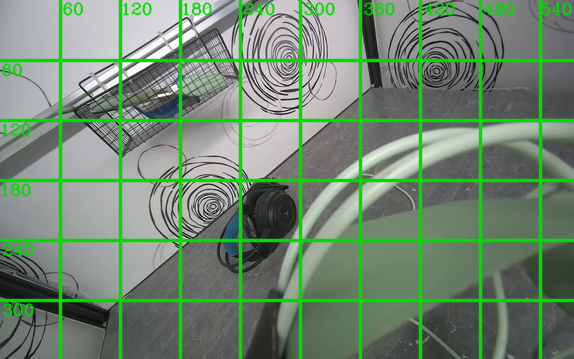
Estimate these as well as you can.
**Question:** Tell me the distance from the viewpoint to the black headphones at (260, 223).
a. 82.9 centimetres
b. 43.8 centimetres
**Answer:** b

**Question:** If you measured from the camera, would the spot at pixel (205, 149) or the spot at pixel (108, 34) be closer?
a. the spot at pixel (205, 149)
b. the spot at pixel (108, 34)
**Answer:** b

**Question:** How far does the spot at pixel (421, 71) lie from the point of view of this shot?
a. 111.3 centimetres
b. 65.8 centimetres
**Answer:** b

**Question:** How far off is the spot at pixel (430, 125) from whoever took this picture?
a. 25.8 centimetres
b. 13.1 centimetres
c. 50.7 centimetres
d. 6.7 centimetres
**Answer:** c

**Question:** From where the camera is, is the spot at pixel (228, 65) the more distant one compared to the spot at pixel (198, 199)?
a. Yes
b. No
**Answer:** b

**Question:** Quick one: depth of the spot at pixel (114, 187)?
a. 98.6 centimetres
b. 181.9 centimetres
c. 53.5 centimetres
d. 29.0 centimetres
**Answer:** c

